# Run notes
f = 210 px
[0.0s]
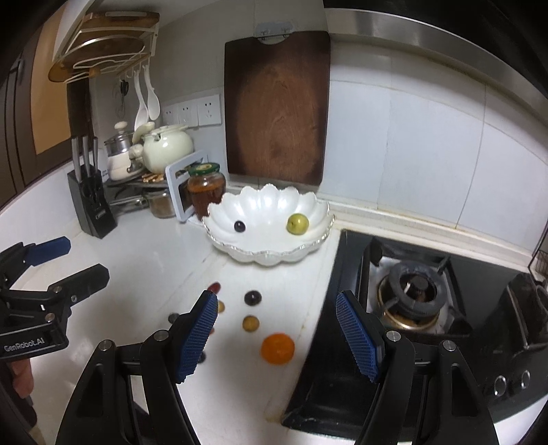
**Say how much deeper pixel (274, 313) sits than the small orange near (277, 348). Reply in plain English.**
Around 8.4 centimeters, I think.

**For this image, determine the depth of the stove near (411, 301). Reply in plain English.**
About 26.7 centimeters from the camera.

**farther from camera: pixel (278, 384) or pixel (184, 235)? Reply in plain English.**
My answer is pixel (184, 235).

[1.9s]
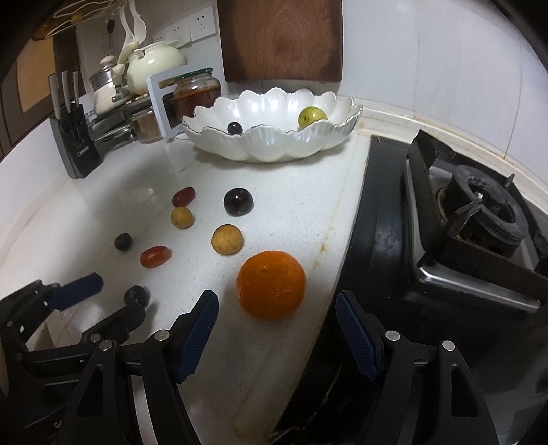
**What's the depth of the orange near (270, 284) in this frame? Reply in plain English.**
Its depth is about 11.8 centimeters.

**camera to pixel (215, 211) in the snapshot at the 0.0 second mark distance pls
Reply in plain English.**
I'd estimate 48.7 centimeters.

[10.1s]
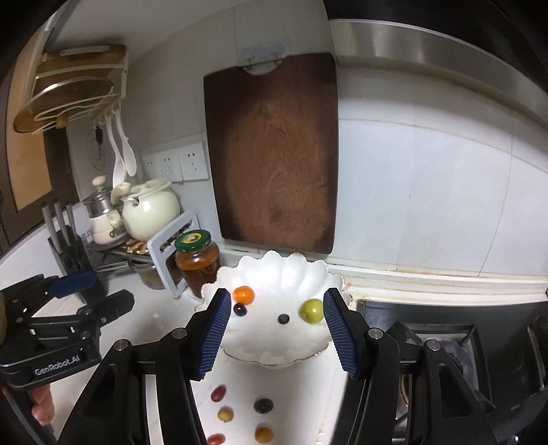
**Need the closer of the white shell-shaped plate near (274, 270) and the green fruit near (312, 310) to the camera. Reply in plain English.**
The green fruit, I think.

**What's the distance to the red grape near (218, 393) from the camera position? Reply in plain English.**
It's 25.3 centimeters away.

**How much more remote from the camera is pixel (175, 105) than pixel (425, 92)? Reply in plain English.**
I'd say 17.0 centimeters.

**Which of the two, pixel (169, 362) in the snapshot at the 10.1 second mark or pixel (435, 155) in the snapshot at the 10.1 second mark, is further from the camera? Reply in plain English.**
Pixel (435, 155) in the snapshot at the 10.1 second mark, it's more distant.

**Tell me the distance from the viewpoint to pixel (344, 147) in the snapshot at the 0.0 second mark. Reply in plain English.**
Maybe 46.1 centimeters.

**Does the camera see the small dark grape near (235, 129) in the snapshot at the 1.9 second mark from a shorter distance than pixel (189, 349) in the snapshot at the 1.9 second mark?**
nope

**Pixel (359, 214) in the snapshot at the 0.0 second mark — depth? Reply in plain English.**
It's roughly 52.6 centimeters from the lens.

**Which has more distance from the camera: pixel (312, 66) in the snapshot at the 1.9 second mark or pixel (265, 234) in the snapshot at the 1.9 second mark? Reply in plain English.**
It's pixel (312, 66) in the snapshot at the 1.9 second mark.

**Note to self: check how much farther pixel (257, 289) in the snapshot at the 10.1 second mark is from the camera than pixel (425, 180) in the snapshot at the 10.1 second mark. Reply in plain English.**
Something like 14.9 centimeters.

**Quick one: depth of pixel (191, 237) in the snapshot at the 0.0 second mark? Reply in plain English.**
Maybe 49.9 centimeters.

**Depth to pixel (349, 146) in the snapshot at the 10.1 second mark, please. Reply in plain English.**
Estimated at 34.4 centimeters.

